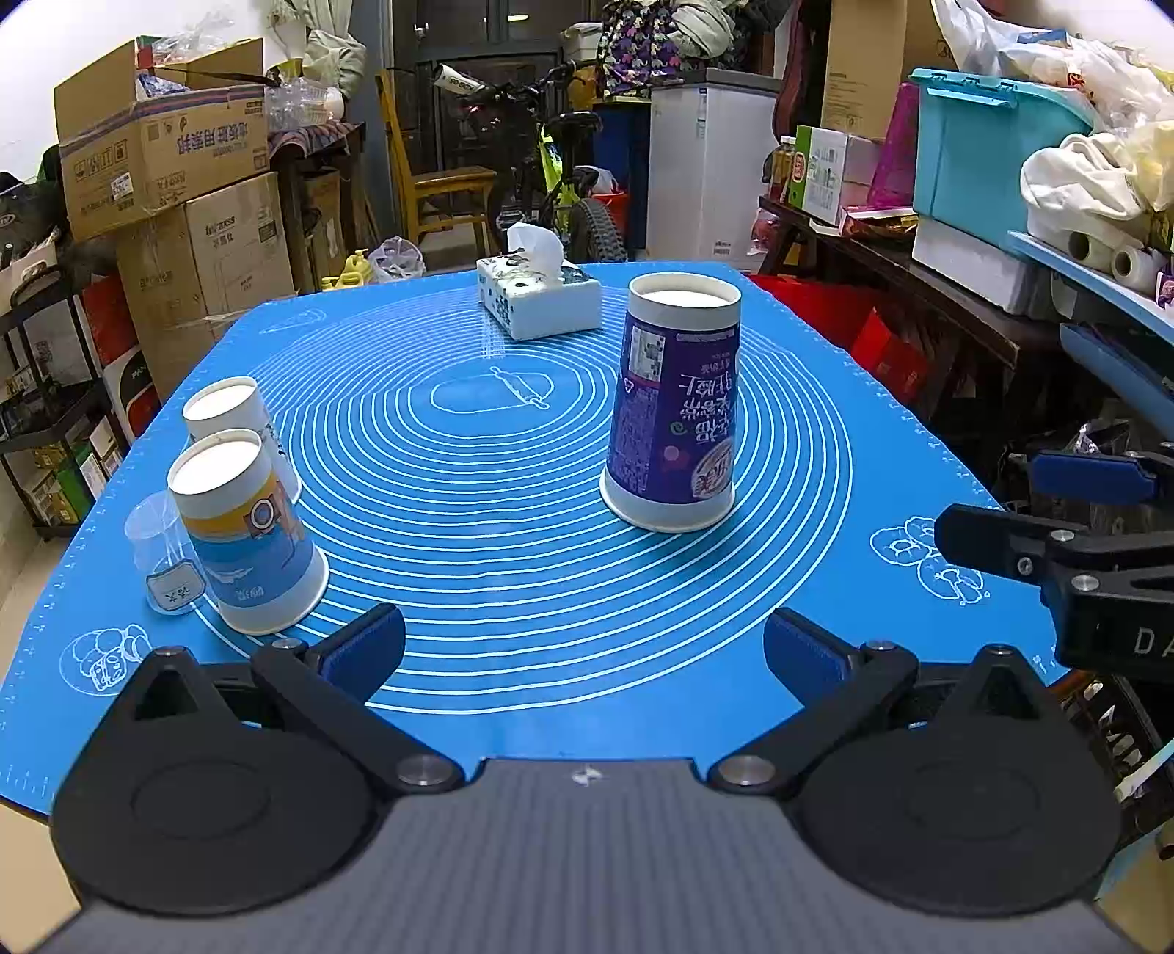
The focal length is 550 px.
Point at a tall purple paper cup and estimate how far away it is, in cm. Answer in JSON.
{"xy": [666, 475], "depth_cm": 28.2}
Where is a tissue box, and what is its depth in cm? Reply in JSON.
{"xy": [527, 303], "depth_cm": 47.6}
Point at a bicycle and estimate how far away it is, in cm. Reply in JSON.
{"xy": [527, 147], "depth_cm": 142.8}
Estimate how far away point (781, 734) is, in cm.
6.6
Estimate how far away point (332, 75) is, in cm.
135.0
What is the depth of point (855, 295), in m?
1.079
